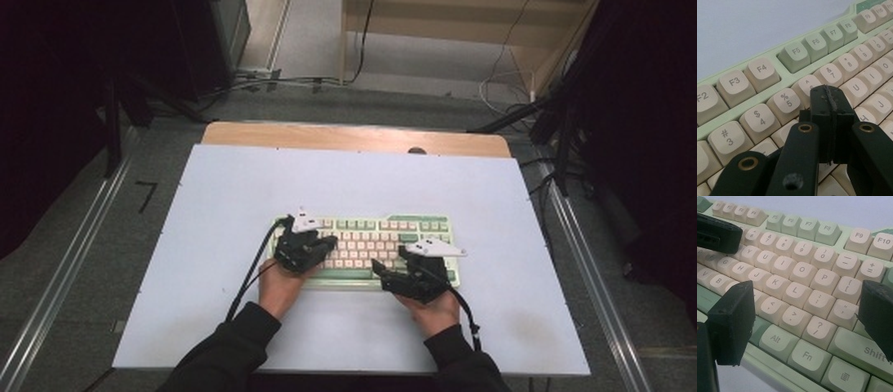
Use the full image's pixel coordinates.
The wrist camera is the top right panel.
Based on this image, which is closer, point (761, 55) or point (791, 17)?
point (761, 55)

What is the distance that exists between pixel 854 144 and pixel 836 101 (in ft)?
0.074

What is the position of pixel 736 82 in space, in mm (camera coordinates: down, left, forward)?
(-9, 34, 106)

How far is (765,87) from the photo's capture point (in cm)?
11.6

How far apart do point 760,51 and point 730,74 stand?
7.5cm

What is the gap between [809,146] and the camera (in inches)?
2.37

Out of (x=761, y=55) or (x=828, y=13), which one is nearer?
(x=761, y=55)

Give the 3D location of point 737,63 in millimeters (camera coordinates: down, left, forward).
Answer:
(-31, 52, 163)

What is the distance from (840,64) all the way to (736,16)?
13.6 centimetres

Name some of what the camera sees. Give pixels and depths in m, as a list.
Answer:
- keyboard (734,87): 0.105 m

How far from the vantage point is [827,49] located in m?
0.136

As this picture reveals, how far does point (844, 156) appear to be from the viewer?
77mm

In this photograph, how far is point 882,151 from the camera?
56 millimetres

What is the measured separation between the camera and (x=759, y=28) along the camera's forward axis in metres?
0.192

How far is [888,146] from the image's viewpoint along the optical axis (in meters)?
0.058

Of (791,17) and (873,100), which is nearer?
(873,100)

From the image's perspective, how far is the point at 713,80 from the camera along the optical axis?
0.106 metres

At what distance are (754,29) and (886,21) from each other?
0.443 ft
